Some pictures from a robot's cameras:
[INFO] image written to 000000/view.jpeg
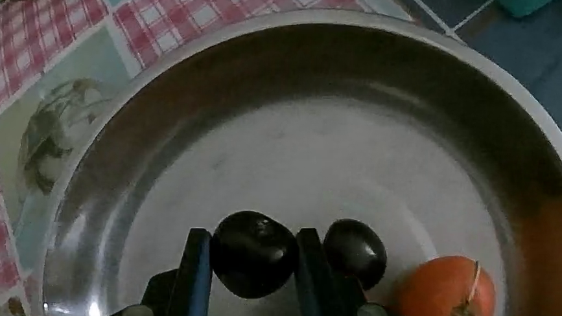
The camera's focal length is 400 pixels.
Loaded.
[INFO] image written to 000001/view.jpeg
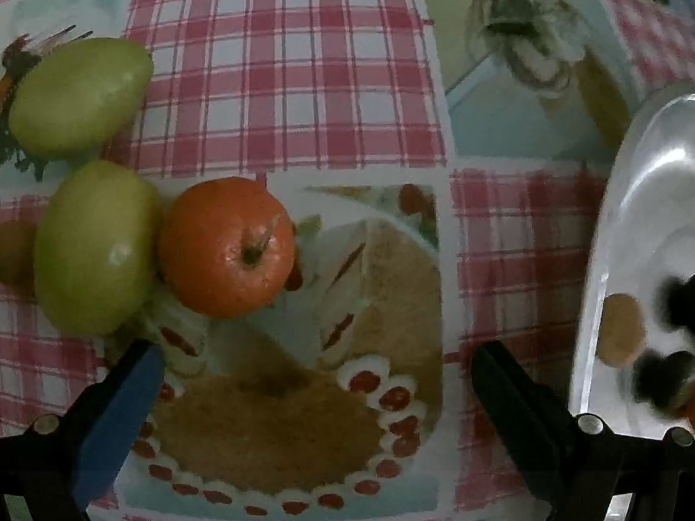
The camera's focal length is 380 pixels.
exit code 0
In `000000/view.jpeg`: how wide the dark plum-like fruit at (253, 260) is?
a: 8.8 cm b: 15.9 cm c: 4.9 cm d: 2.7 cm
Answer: d
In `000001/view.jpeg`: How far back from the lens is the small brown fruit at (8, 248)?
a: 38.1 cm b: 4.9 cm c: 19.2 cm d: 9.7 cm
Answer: d
